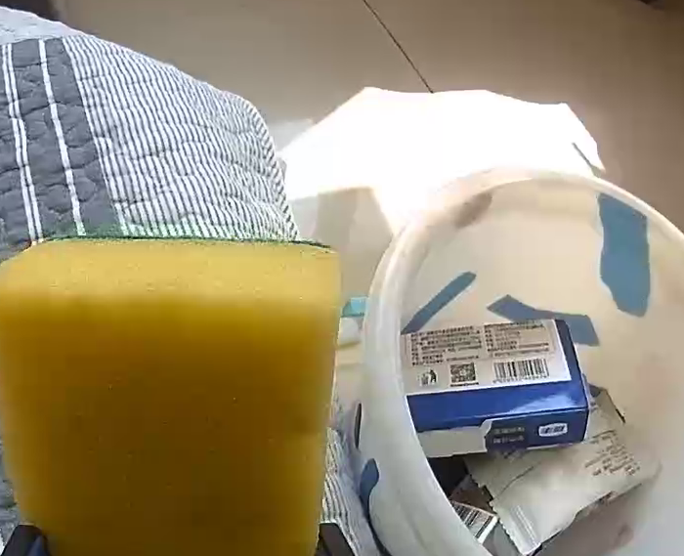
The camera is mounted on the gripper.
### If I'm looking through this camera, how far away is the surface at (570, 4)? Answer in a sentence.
Relative to the camera, the surface at (570, 4) sits at a depth of 91.2 centimeters.

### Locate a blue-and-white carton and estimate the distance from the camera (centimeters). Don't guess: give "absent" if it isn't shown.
(497, 382), 25.9 centimeters

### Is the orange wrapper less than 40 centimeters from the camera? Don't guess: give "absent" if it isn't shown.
absent

